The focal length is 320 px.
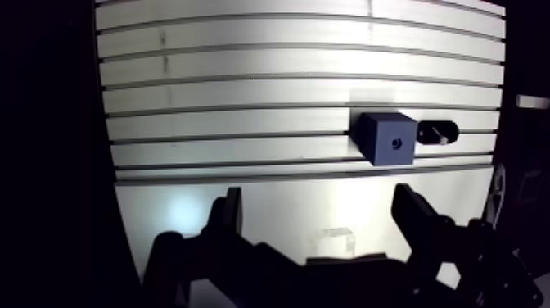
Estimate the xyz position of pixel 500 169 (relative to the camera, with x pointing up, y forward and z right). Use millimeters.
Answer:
(-29, 568, 542)

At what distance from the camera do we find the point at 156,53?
1.587 ft

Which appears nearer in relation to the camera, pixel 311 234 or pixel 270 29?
pixel 270 29

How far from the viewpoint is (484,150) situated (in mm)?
562

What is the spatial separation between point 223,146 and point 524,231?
2642 millimetres

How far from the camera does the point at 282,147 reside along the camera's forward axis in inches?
21.31

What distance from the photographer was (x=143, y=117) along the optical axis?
512 millimetres

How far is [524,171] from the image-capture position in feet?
5.52

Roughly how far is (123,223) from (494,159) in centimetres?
82.5

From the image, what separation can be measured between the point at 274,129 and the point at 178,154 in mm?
172

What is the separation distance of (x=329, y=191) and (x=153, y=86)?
359mm

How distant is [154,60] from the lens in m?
0.48

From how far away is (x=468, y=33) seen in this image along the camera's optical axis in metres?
0.49

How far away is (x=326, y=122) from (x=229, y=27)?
228 millimetres

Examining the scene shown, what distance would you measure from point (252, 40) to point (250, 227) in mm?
337

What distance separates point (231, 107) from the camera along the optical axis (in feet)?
1.70

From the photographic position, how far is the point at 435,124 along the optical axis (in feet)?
1.73

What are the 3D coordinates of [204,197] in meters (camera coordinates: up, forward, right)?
(-0.071, 0.553, -0.105)

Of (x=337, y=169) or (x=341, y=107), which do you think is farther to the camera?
(x=337, y=169)

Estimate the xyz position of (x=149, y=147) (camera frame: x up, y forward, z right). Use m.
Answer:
(0.017, 0.530, -0.201)

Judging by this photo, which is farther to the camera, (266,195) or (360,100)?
(266,195)
